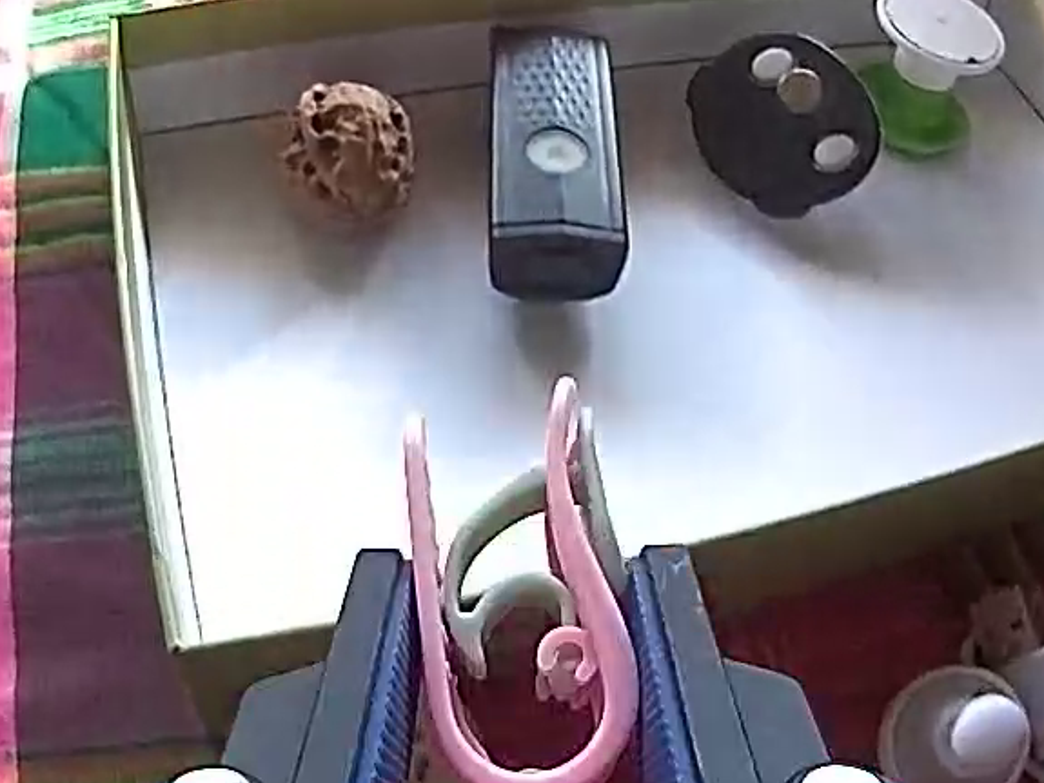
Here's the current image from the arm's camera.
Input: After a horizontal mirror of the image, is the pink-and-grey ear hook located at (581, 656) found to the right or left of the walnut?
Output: left
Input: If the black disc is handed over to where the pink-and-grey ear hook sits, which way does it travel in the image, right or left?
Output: left
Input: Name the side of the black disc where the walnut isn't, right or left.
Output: right
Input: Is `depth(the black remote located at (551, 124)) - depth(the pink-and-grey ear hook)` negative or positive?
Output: positive
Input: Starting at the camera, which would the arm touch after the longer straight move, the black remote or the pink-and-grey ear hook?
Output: the black remote
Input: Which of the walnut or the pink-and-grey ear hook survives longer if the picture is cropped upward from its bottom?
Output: the walnut
